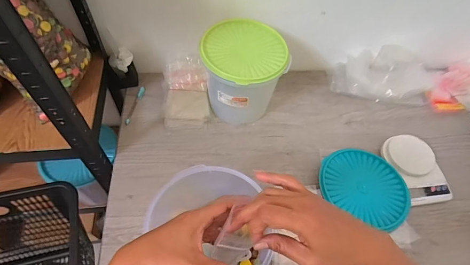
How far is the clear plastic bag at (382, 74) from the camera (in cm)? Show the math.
Opposite edges: (330, 69), (434, 83)
Actual size ≈ 31.0 cm
Size in the image = √((434 - 330)² + (83 - 69)²) = 105 px
Focal length ≈ 300 px
Depth = focal length × actual size / size in the image = 300 × 31.0 / 105 = 88.6 cm
